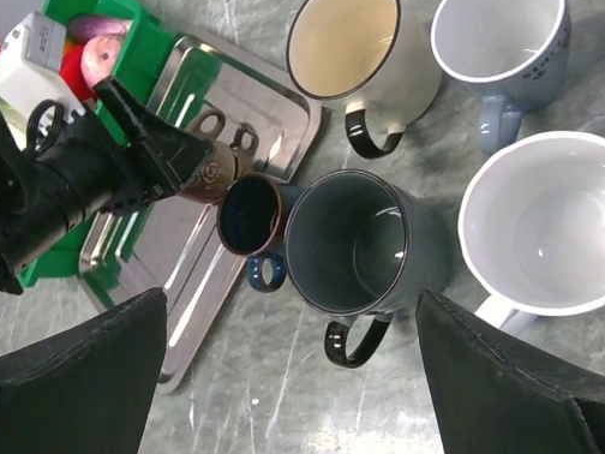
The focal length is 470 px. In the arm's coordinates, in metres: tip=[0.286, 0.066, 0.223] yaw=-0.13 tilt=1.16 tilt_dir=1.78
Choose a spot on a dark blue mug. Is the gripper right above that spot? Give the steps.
Dark blue mug: pixel (255, 208)
Where the gripper would land: (492, 313)
Gap right in the picture ≈ -0.162 m
Gap up in the picture ≈ 0.083 m
Picture right, in the arm's axes = (cos(yaw), sin(yaw)) = (cos(-0.13), sin(-0.13)) = (0.992, -0.130)
Picture up, in the arm's axes = (-sin(yaw), cos(yaw)) = (0.130, 0.992)
Move = gap right × picture right + gap up × picture up = -0.162 × (0.992, -0.130) + 0.083 × (0.130, 0.992) = (-0.150, 0.103) m
Goal = tip + move = (0.286, 0.066) + (-0.150, 0.103) = (0.136, 0.169) m
Length of the move = √((-0.150)² + 0.103²) = 0.182 m
Lined up (within 0.02 m)? 0.182 ≥ 0.02, so no
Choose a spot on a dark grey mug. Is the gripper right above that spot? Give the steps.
Dark grey mug: pixel (366, 246)
Where the gripper would land: (492, 313)
Gap right in the picture ≈ -0.088 m
Gap up in the picture ≈ 0.052 m
Picture right, in the arm's axes = (cos(yaw), sin(yaw)) = (cos(-0.13), sin(-0.13)) = (0.992, -0.130)
Picture up, in the arm's axes = (-sin(yaw), cos(yaw)) = (0.130, 0.992)
Move = gap right × picture right + gap up × picture up = -0.088 × (0.992, -0.130) + 0.052 × (0.130, 0.992) = (-0.081, 0.063) m
Goal = tip + move = (0.286, 0.066) + (-0.081, 0.063) = (0.205, 0.129) m
Length of the move = √((-0.081)² + 0.063²) = 0.103 m
Lined up (within 0.02 m)? 0.103 ≥ 0.02, so no
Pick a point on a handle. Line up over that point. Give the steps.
Handle: pixel (499, 117)
Where the gripper would land: (492, 313)
Gap right in the picture ≈ 0.030 m
Gap up in the picture ≈ 0.107 m
Picture right, in the arm's axes = (cos(yaw), sin(yaw)) = (cos(-0.13), sin(-0.13)) = (0.992, -0.130)
Picture up, in the arm's axes = (-sin(yaw), cos(yaw)) = (0.130, 0.992)
Move = gap right × picture right + gap up × picture up = 0.030 × (0.992, -0.130) + 0.107 × (0.130, 0.992) = (0.044, 0.102) m
Goal = tip + move = (0.286, 0.066) + (0.044, 0.102) = (0.330, 0.168) m
Length of the move = √(0.044² + 0.102²) = 0.111 m
Already lined up (within 0.02 m)? 0.111 ≥ 0.02, so no
